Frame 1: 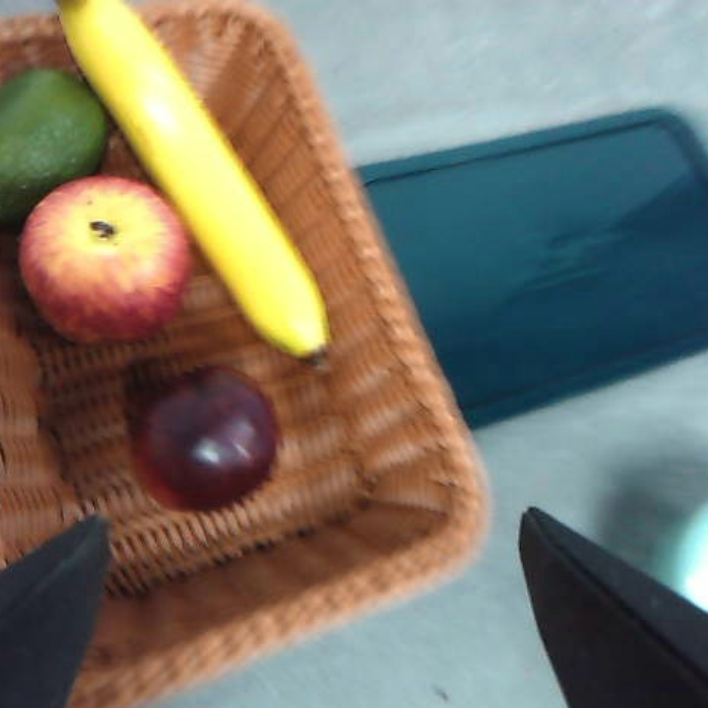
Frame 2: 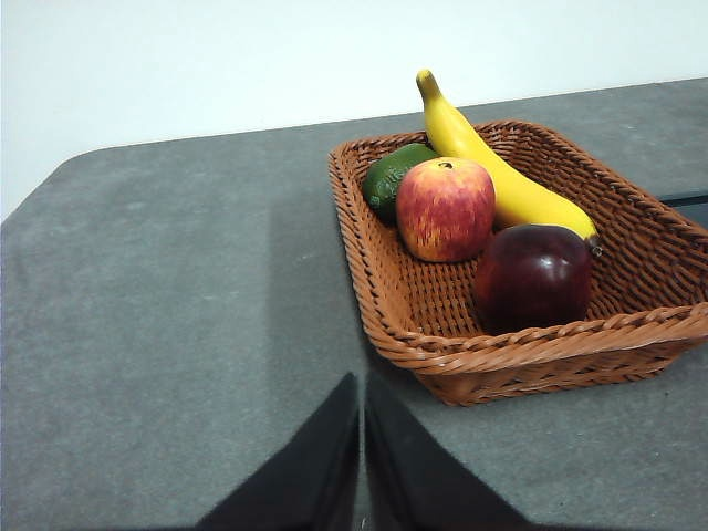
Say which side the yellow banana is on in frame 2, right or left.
Right
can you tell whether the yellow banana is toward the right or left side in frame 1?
Left
